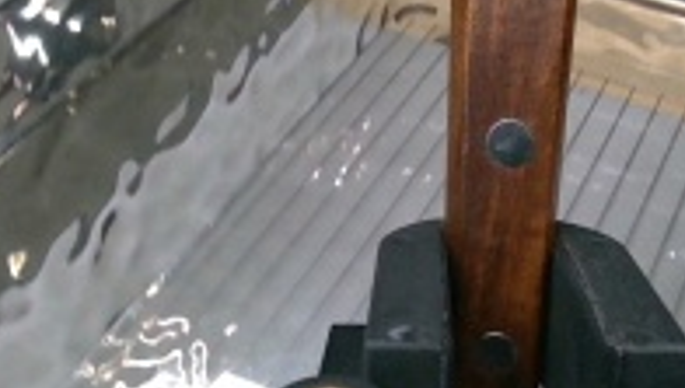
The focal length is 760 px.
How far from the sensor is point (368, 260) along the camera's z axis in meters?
0.231

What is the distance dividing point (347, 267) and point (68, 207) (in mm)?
80

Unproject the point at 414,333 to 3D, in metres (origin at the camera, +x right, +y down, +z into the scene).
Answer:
(0.007, 0.013, 0.072)

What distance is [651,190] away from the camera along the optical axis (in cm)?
24.0

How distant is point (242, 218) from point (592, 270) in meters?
0.175

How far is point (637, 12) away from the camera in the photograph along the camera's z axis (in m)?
0.258

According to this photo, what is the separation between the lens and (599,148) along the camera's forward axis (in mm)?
254

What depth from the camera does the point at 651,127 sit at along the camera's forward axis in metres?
0.257

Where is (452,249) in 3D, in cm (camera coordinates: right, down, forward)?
(1.3, 0.7, 8.8)

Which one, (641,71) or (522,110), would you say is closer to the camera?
(522,110)

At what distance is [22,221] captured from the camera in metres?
0.180

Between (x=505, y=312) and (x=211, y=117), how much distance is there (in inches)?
6.19

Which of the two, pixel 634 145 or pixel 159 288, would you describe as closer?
pixel 159 288

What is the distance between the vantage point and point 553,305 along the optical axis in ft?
0.284

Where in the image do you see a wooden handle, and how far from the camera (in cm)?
[518, 71], 8.1 cm

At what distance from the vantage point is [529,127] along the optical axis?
82 mm

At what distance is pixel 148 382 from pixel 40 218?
0.057m

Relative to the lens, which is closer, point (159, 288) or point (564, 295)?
point (564, 295)
